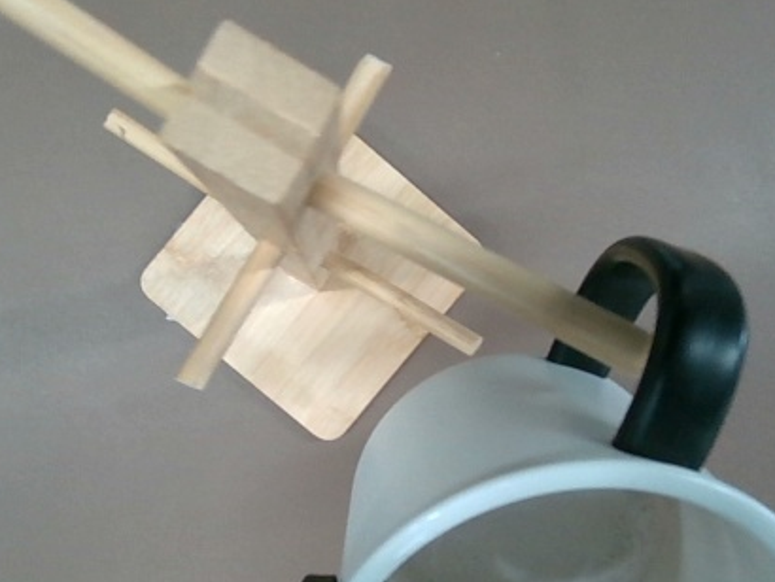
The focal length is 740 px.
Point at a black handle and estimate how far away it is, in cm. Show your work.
Position in the image: (675, 414)
Opposite edges: (624, 449), (684, 250)
Apparent span = √((684 - 624)² + (449 - 250)²) = 208 px
Physical span ≈ 3.5 cm
Distance from the camera = focal length × physical span / apparent span = 740 × 3.5 / 208 = 12.5 cm
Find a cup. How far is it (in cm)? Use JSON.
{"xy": [541, 524], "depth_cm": 20.6}
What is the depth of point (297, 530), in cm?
47.8
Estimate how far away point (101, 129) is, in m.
0.461
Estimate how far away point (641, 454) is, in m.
0.121
